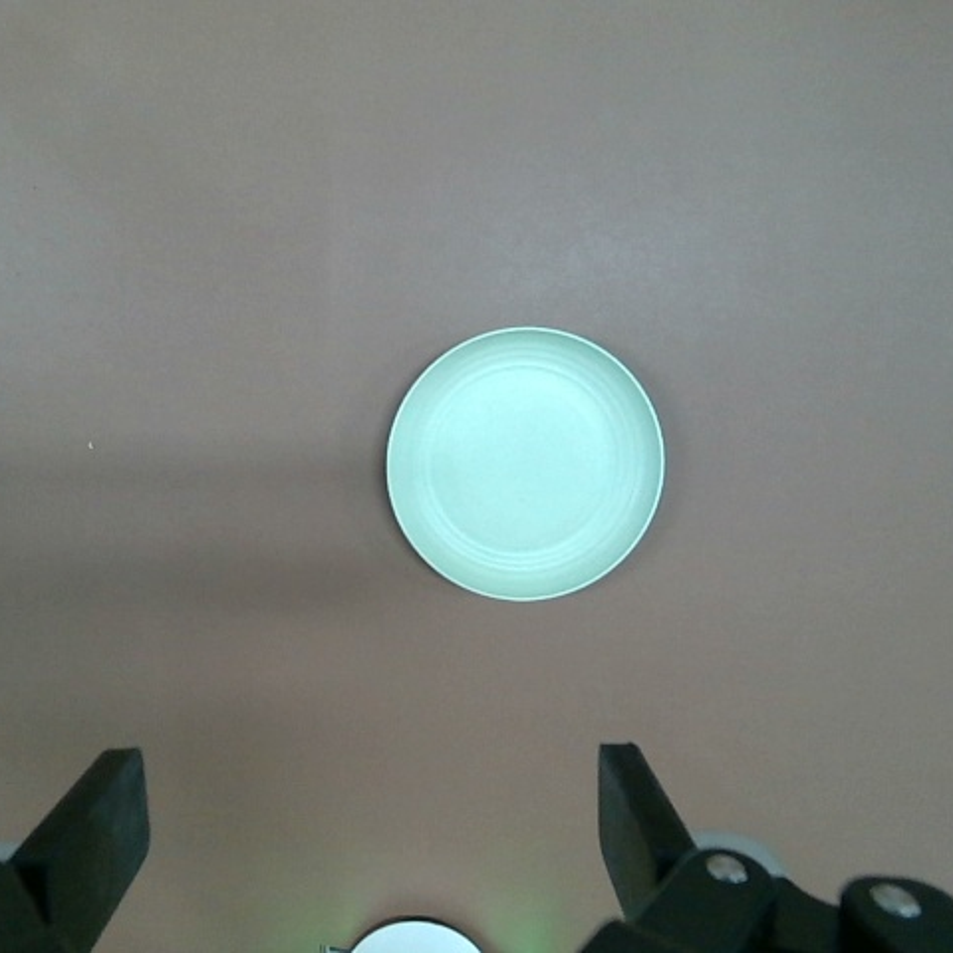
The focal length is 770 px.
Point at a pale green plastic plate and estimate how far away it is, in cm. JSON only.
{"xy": [527, 455], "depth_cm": 63.4}
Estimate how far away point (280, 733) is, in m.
0.695
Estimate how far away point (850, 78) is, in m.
0.580
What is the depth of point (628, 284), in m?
0.614
